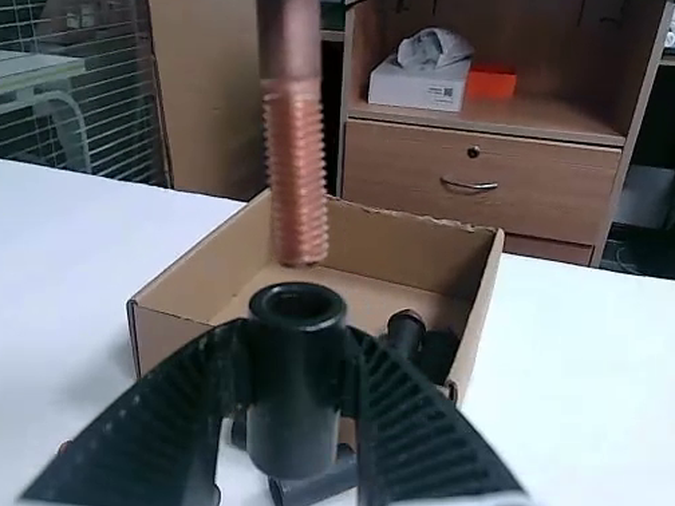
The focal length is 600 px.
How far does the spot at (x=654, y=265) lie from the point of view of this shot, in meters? 1.826 m.
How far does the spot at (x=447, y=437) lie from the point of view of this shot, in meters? 0.095 m.
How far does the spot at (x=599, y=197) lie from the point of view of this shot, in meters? 1.123 m.
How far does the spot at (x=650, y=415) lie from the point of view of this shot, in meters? 0.288 m.
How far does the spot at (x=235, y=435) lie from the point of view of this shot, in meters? 0.257 m.
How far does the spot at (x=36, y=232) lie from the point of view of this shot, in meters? 0.408 m.
